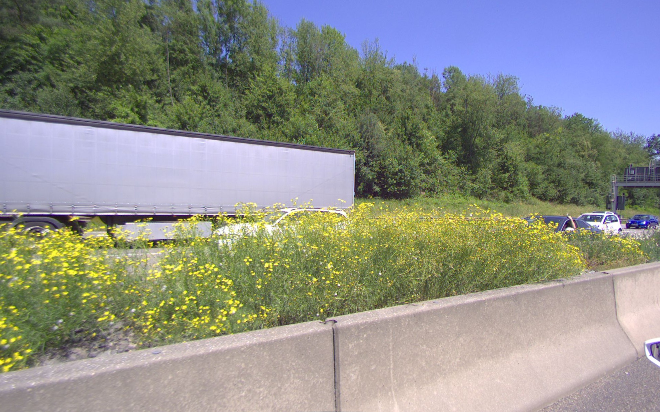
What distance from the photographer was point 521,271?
3112 mm

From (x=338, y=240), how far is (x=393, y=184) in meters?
33.4

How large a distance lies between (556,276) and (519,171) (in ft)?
193

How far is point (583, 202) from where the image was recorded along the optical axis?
65.8 metres

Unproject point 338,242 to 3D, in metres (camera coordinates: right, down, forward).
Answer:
(0.04, 0.23, 2.39)

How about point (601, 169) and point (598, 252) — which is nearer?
point (598, 252)

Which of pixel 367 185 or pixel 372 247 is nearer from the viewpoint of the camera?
pixel 372 247

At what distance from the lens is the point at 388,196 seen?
1466 inches

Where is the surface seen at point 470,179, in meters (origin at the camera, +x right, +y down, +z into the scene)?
(20.35, -4.09, 49.88)

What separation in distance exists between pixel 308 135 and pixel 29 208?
23.5 meters

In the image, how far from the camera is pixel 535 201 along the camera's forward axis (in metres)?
52.6

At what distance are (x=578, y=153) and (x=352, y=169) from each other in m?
80.2

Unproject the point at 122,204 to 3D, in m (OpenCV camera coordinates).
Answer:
(-6.85, -0.14, 11.02)

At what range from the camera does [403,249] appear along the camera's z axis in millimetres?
2729

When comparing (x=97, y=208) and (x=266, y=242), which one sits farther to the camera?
(x=97, y=208)

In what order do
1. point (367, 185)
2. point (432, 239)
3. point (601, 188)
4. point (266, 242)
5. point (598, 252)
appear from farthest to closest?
point (601, 188) > point (367, 185) > point (598, 252) > point (432, 239) > point (266, 242)

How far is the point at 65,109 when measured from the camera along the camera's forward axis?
22641 mm

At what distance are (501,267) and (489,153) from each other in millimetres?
52169

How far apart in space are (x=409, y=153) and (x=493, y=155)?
67.3ft

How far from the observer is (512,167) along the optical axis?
5608cm

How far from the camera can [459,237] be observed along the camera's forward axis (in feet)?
10.0

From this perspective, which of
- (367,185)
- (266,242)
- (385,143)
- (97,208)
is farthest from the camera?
(385,143)

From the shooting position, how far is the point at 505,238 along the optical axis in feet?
10.0
